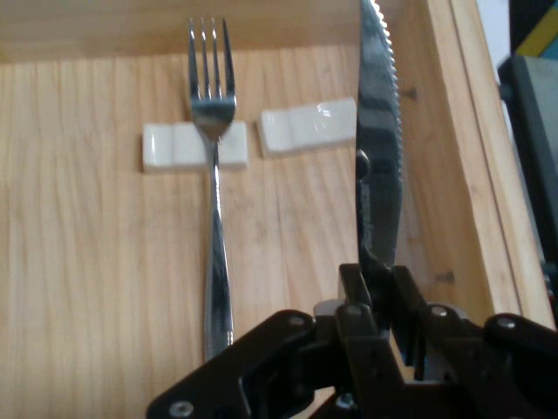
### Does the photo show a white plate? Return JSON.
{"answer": false}

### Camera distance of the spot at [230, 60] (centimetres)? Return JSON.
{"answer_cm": 37.9}

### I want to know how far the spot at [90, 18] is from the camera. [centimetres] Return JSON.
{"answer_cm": 36.5}

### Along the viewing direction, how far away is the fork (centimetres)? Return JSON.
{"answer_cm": 37.1}

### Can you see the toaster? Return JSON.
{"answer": false}

